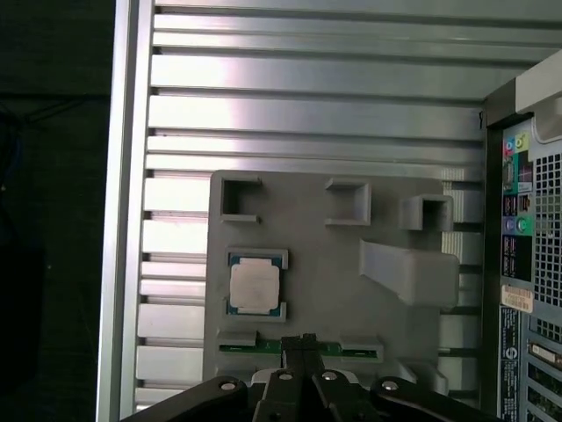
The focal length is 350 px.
<question>For this image, determine the depth of the point at (104, 86). Answer in a sentence.</question>
<answer>Seen from the camera, the point at (104, 86) lies at a depth of 1.189 m.</answer>
<question>Point to any cpu.</question>
<answer>(255, 287)</answer>
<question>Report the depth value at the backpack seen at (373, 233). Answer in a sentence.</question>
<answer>No backpack in view, so I can't say.</answer>
